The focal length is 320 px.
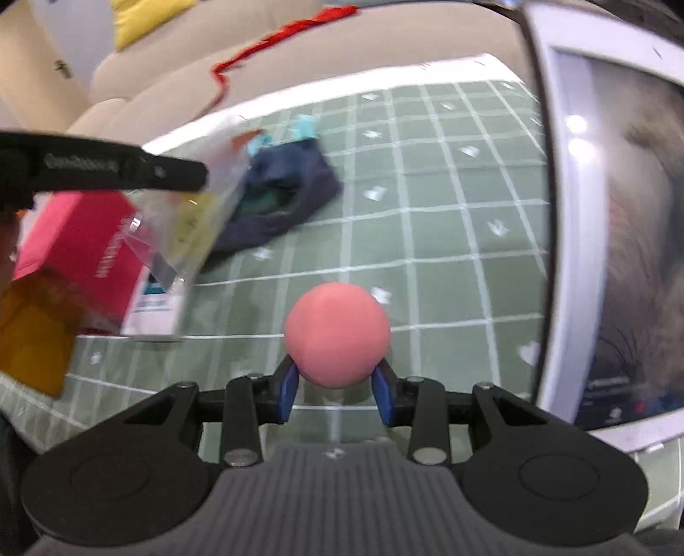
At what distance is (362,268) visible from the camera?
0.747 ft

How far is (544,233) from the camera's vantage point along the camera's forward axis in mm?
203

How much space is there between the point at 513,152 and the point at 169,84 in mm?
1058

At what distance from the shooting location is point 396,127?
0.314 m

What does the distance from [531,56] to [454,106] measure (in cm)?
27.4

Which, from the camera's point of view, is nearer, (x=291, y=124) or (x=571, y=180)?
(x=571, y=180)

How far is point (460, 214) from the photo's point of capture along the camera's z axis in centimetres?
23.1

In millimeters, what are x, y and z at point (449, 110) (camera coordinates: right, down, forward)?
(121, -190, 314)

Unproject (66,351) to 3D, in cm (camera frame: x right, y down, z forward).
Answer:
(-31.3, 8.1, 25.8)

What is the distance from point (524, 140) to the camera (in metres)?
0.259

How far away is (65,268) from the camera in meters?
0.181

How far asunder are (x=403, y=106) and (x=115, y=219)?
33.0cm

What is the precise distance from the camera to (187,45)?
88.1 centimetres

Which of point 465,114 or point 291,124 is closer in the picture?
point 465,114

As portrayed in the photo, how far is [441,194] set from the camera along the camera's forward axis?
0.247 m

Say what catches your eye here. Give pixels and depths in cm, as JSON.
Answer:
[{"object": "pink ball", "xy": [337, 334], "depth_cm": 13.0}]

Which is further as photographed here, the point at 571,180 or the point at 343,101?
the point at 343,101

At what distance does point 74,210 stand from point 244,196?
5.92 inches
